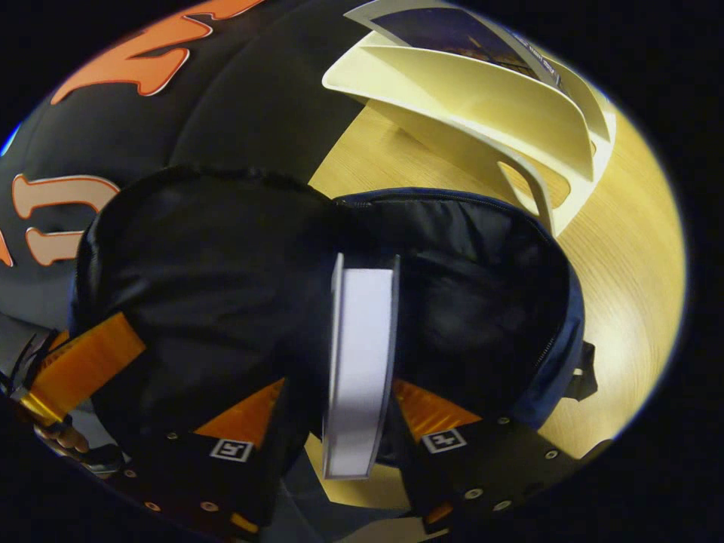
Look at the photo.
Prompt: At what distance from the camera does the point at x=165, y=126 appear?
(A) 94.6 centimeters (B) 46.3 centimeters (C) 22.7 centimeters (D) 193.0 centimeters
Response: C

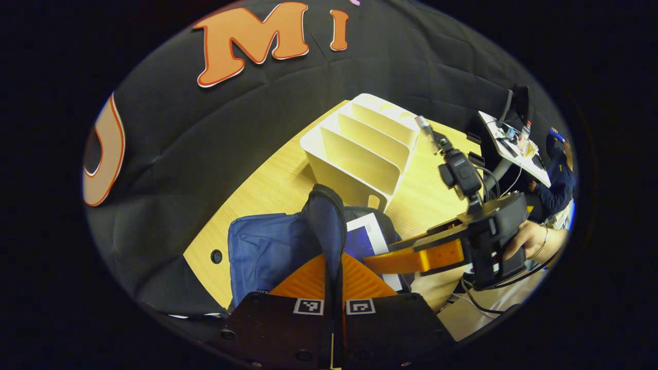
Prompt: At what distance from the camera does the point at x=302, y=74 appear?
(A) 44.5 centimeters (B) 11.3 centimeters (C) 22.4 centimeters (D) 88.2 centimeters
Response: A

